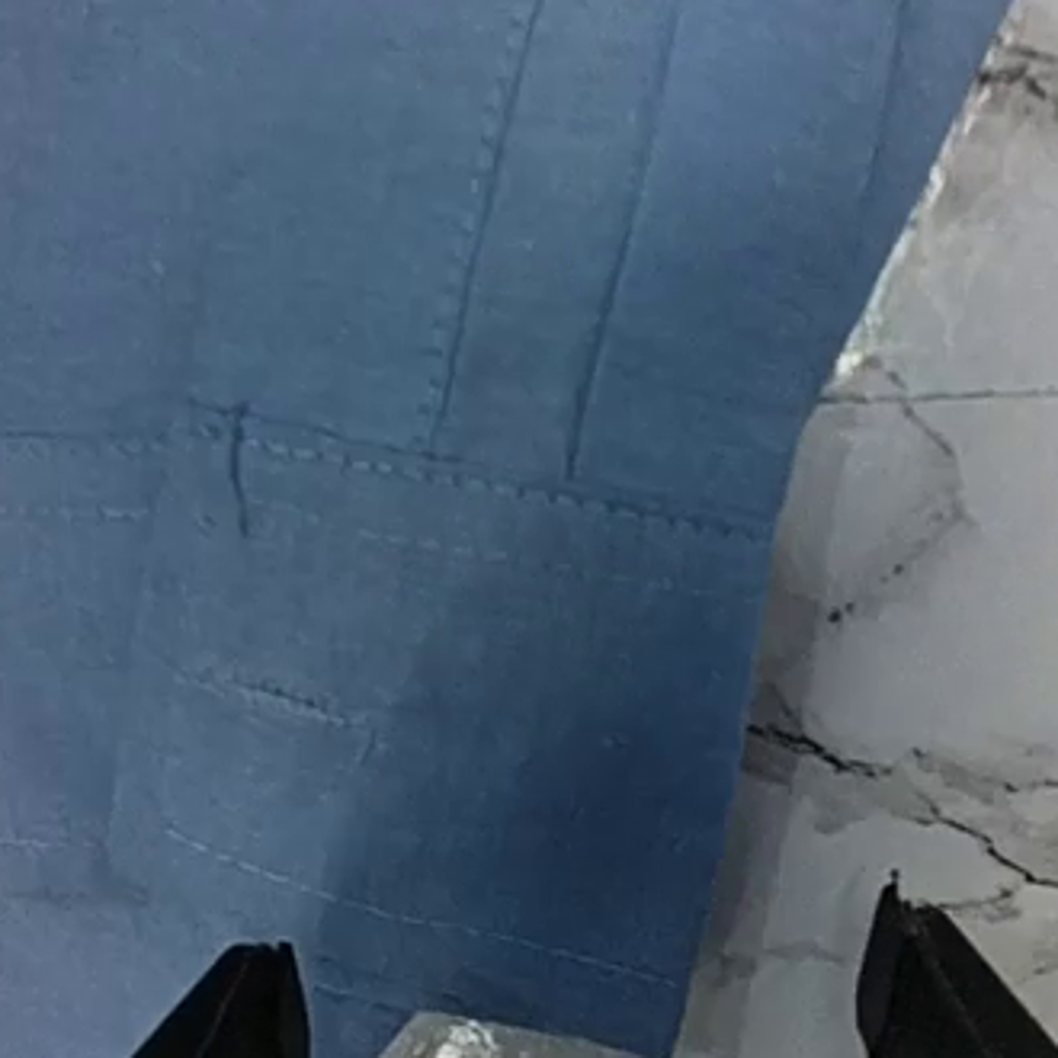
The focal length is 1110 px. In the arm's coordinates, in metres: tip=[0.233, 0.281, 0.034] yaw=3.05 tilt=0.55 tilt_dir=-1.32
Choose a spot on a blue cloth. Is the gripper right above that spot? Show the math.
Blue cloth: at (232, 190)
Where the gripper would land: (581, 948)
Gap right in the picture: about -0.038 m
Gap up in the picture: about 0.081 m
Picture right, in the arm's axes = (cos(yaw), sin(yaw)) = (cos(3.05), sin(3.05)) = (-0.996, 0.091)
Picture up, in the arm's axes = (-sin(yaw), cos(yaw)) = (-0.091, -0.996)
Move = gap right * picture right + gap up * picture up = -0.038 * (-0.996, 0.091) + 0.081 * (-0.091, -0.996) = (0.030, -0.084) m
Goal = tip + move = (0.233, 0.281) + (0.030, -0.084) = (0.263, 0.197) m
Distance to move = sqrt(0.030^2 + (-0.084)^2) = 0.089 m
Lined up (within 0.02 m)? 0.089 >= 0.02, so no
